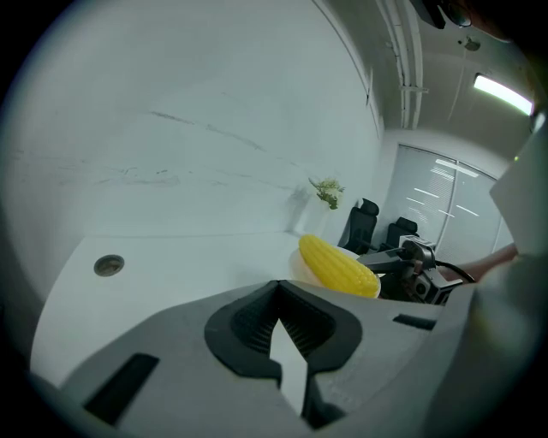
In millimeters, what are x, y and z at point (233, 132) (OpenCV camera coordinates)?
(-126, -263, 341)

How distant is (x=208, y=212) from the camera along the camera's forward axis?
1.262 feet

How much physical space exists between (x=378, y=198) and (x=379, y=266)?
2.444 m

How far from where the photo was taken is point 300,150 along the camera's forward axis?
549 mm

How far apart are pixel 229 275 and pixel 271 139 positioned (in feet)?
1.517

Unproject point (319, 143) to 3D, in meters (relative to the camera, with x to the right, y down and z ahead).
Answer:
(0.241, -0.406, 0.619)

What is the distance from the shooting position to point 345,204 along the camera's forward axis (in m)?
1.208

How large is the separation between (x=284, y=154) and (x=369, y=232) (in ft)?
5.448

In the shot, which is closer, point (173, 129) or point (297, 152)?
point (173, 129)

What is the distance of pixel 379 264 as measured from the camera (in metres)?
0.176

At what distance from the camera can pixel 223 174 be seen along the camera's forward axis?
37.4 cm

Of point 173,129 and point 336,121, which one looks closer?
point 173,129

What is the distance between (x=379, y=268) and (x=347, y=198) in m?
1.169

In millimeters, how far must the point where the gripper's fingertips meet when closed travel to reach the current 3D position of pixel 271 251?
333

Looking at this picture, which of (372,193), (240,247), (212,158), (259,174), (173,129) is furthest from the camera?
(372,193)

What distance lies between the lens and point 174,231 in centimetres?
32.9

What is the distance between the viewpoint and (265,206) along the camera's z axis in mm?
534

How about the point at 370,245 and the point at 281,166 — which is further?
the point at 370,245

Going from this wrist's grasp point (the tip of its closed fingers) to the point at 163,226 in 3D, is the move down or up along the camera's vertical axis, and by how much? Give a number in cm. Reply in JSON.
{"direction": "up", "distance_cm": 3.1}

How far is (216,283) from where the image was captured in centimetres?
23.8

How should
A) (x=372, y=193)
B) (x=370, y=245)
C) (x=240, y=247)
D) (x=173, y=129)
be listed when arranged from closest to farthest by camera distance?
(x=173, y=129), (x=240, y=247), (x=370, y=245), (x=372, y=193)

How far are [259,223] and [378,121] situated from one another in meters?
2.339

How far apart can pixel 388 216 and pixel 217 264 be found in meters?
2.611

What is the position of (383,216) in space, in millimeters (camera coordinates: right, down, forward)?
(1898, -45, 1887)

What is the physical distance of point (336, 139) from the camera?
0.722 m

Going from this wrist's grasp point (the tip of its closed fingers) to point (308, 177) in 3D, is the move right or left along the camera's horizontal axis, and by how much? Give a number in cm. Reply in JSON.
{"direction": "right", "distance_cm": 16.9}

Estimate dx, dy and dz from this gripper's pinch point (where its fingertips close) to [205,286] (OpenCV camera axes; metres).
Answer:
(-0.146, 0.081, 0.112)
